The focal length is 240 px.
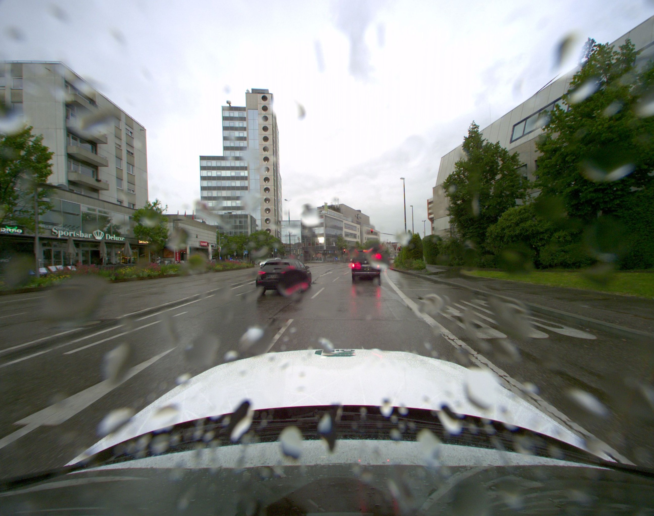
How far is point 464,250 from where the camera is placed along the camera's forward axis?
24.8 m

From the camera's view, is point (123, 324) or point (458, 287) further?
point (458, 287)

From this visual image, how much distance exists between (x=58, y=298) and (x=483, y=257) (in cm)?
2779

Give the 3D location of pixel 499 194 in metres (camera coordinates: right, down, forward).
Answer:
(13.29, -4.87, 19.37)

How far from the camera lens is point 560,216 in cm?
1597

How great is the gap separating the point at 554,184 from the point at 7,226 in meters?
35.0

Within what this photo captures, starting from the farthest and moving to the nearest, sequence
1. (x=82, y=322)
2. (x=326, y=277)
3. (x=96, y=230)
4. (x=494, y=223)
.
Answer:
(x=96, y=230) → (x=494, y=223) → (x=326, y=277) → (x=82, y=322)

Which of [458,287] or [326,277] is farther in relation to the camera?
[326,277]

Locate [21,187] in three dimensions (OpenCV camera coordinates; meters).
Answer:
(-24.61, -5.43, 19.39)

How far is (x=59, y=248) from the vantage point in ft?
73.8

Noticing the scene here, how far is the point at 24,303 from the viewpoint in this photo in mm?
8440

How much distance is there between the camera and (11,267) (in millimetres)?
18828

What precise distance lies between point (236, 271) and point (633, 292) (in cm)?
2636

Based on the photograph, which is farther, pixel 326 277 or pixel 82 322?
pixel 326 277

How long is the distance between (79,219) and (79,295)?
68.0 feet

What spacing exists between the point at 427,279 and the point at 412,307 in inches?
370

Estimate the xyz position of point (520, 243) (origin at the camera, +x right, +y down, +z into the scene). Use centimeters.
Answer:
(1352, -93, 1749)

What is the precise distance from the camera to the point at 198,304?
8.05m

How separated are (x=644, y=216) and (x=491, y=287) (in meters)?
8.27

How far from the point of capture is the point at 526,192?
17.7 m

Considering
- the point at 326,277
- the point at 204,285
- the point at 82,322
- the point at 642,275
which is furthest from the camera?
the point at 326,277

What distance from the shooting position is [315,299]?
8.70m

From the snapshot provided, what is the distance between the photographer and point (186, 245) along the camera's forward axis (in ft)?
111
